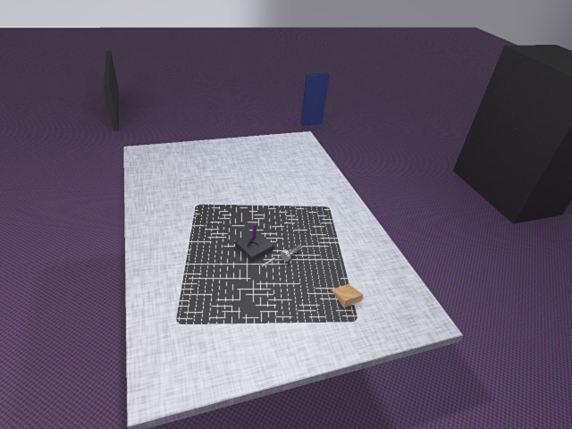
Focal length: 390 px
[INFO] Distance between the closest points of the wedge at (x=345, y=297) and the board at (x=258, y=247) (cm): 18.4 cm
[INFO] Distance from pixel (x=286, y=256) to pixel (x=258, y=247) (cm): 7.6 cm
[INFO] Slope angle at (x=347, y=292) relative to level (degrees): 24 deg
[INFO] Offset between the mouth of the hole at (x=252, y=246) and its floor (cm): 0.4 cm
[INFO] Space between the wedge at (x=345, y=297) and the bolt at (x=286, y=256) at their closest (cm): 12.6 cm
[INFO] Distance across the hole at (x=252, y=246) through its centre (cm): 2.9 cm
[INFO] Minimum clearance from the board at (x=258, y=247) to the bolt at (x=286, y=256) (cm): 3.0 cm
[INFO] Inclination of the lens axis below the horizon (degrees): 39 deg
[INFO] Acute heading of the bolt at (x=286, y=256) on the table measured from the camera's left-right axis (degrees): 44 deg
